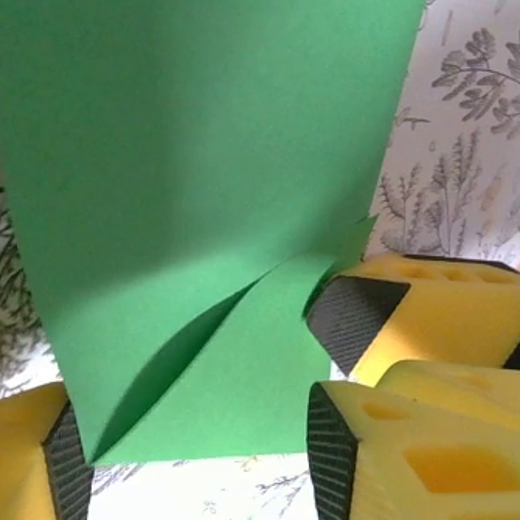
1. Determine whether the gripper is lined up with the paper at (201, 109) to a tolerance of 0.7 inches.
no
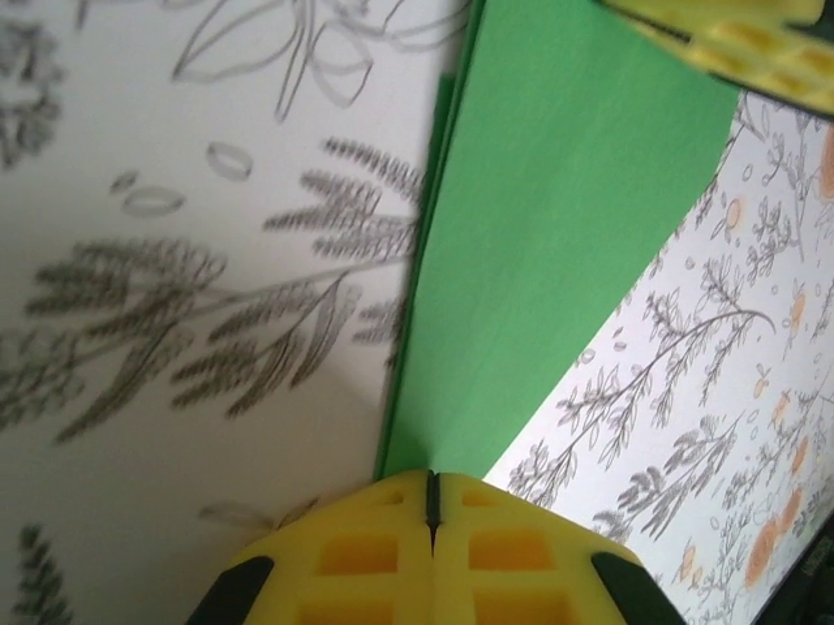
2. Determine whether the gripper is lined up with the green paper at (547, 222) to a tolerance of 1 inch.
no
